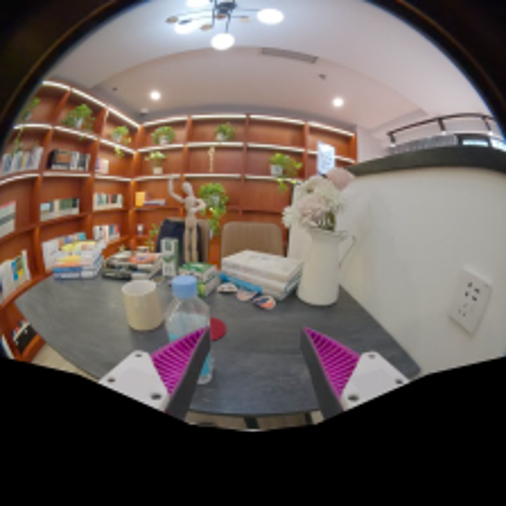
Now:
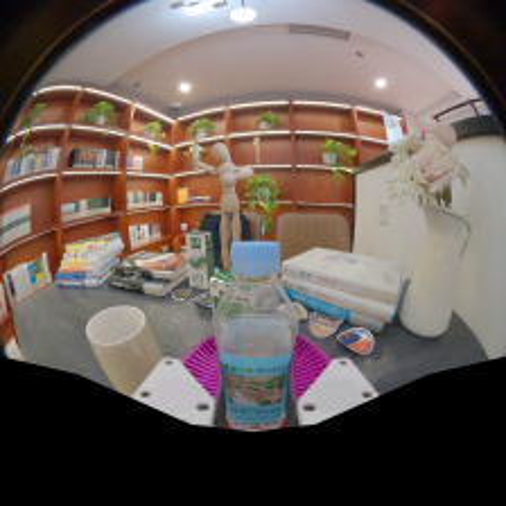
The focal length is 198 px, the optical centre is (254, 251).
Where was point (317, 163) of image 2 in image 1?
[264, 174]
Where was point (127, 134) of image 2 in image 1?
[99, 138]
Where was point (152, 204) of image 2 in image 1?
[113, 206]
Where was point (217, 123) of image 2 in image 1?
[179, 131]
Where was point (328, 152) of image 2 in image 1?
[276, 164]
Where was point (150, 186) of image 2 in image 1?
[112, 188]
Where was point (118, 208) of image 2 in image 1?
[85, 209]
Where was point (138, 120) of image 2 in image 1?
[109, 124]
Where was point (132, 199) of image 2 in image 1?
[96, 201]
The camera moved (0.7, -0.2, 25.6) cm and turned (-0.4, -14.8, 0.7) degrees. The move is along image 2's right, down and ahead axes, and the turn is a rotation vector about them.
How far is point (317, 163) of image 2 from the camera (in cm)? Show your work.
In image 1: (264, 174)
Lens distortion: too large to triangulate
Depth by eye ≈ 209.1 cm
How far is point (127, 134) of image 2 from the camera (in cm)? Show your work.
In image 1: (99, 138)
Lens distortion: too large to triangulate
Depth by eye ≈ 142.1 cm
